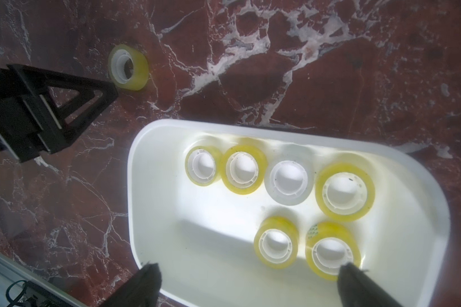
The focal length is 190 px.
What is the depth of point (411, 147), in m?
0.162
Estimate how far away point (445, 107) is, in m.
0.151
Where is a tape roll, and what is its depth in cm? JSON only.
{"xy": [332, 249], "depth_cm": 19.6}
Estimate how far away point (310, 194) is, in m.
0.193
